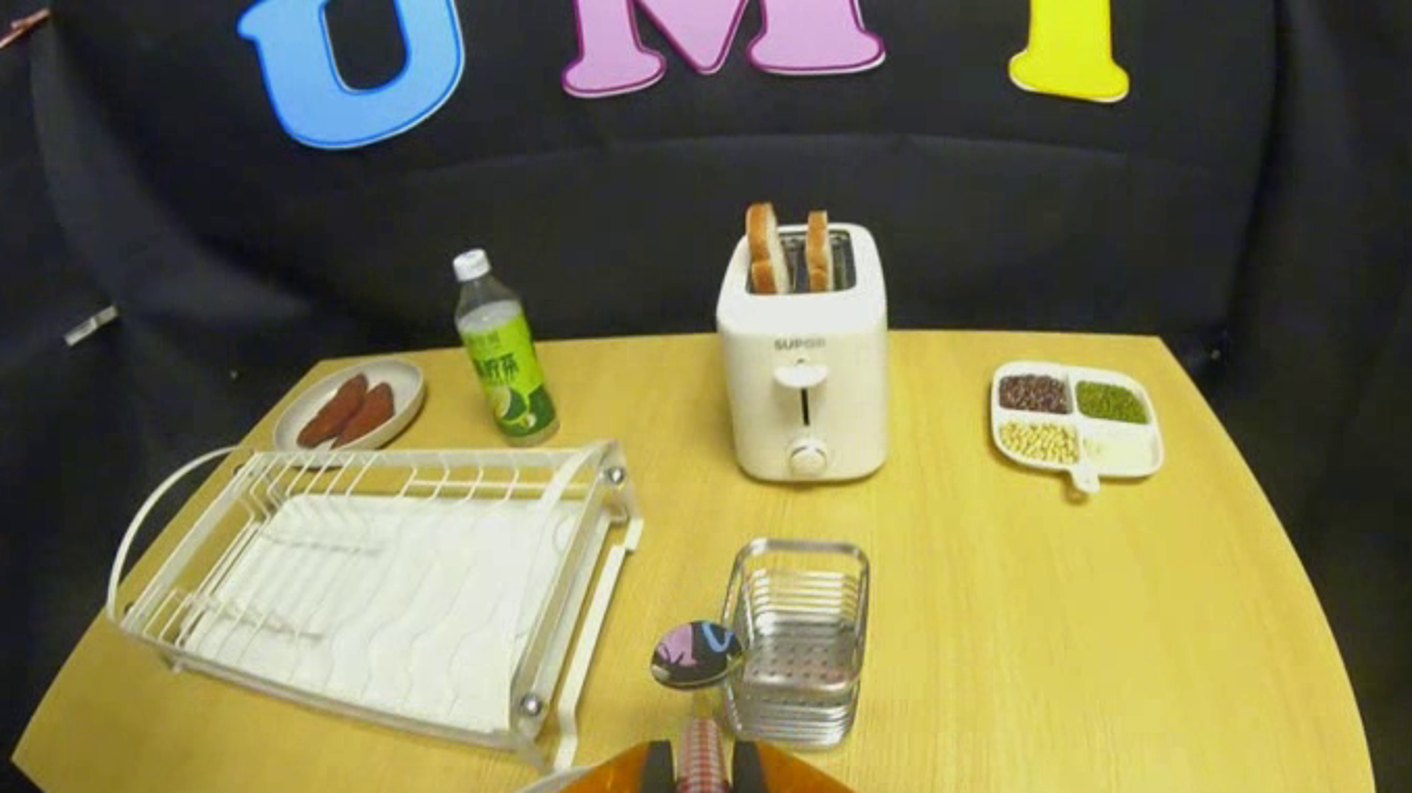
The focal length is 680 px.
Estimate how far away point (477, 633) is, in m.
0.448
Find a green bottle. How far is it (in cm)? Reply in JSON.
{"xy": [505, 348], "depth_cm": 55.9}
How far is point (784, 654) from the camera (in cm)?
38.9
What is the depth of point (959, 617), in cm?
41.2
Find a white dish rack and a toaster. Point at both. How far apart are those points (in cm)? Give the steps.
White dish rack: pixel (382, 585), depth ≈ 49.9 cm
Toaster: pixel (802, 350), depth ≈ 45.5 cm
Gap in the image plane ≈ 38.3 cm
Depth gap = 49.9 − 45.5 = 4.4 cm
Distance = √(gap in the image plane² + depth gap²) = √(38.3² + 4.4²) = 38.6 cm
